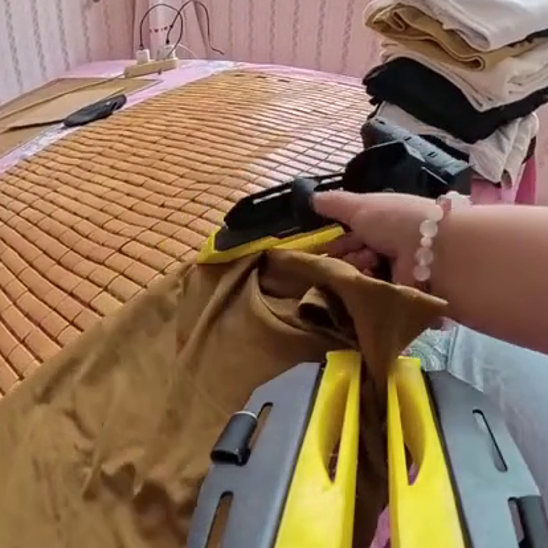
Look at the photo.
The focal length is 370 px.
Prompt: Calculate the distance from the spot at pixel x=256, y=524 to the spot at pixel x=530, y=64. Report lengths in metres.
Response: 0.656 metres or so.

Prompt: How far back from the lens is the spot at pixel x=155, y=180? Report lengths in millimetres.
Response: 603 millimetres, roughly.

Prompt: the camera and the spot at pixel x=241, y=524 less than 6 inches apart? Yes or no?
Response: Yes.

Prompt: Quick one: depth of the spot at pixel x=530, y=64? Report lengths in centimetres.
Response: Looks like 44.1 centimetres.

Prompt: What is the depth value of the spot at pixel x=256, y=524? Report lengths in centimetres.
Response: Looks like 6.2 centimetres.

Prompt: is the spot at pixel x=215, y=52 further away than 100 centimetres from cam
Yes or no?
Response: Yes.

